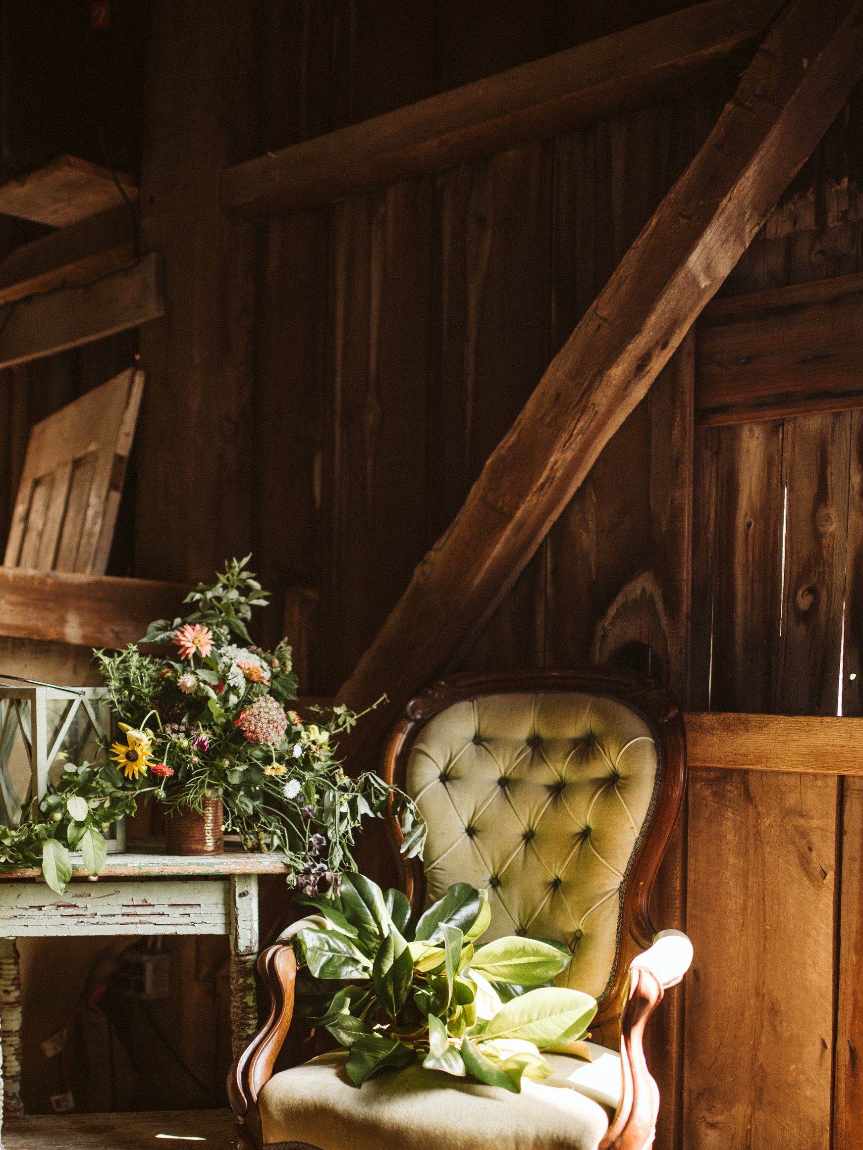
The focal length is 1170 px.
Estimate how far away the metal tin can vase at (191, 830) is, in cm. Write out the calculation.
Edge pixels: (165, 826), (222, 826)
True size ≈ 11.1 cm
Size in the image = 222 - 165 = 57 px
Depth = focal length * true size / size in the image = 1170 * 11.1 / 57 = 227.8 cm
